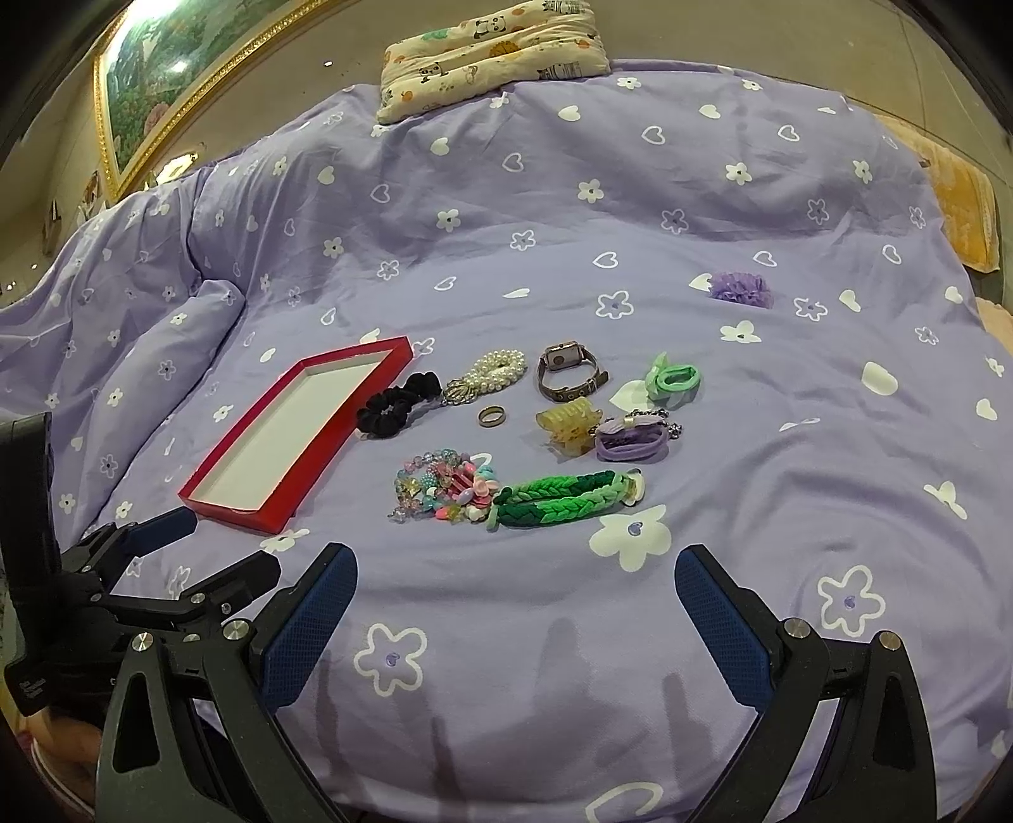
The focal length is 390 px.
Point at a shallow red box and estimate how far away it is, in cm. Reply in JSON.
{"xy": [278, 516], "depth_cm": 27.4}
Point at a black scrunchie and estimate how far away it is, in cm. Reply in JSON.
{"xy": [396, 402], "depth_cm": 35.4}
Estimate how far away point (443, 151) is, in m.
0.551
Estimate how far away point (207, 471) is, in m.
0.373
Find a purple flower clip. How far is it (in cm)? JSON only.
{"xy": [741, 290], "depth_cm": 34.9}
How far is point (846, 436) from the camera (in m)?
0.193
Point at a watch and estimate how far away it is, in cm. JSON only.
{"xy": [566, 371], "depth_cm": 35.5}
